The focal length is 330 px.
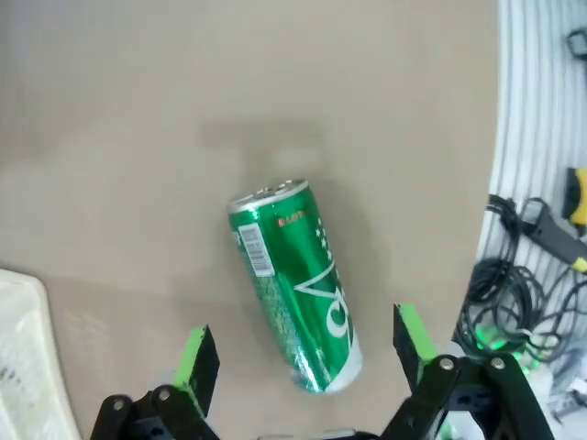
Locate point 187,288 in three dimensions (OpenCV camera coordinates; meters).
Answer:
(-0.067, 0.041, 0.213)

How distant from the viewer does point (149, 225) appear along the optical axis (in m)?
0.202

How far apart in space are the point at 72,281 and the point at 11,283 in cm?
5.6

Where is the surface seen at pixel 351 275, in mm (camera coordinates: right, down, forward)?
(45, 34, 232)

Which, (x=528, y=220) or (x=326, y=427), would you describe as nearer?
(x=326, y=427)

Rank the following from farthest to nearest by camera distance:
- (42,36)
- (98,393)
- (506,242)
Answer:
(506,242)
(98,393)
(42,36)

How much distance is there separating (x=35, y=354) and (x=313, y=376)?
0.220 metres

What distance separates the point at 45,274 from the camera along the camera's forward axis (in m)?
0.193

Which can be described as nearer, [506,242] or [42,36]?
[42,36]

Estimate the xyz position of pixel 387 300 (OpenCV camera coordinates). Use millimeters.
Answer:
(75, 55, 240)

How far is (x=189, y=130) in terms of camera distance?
19.6 centimetres

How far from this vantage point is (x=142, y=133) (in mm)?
191

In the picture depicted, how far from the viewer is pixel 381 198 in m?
0.227

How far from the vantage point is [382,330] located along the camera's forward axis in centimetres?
24.5

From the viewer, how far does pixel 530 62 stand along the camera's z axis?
362mm

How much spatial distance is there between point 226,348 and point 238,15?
0.231m

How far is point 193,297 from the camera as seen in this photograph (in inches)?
8.45

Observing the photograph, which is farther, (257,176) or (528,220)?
(528,220)

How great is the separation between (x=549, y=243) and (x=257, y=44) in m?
0.479

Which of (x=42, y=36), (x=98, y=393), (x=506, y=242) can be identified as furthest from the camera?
(x=506, y=242)

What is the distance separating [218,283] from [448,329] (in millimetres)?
194

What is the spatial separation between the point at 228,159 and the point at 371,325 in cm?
16.1

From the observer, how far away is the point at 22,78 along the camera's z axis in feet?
0.544
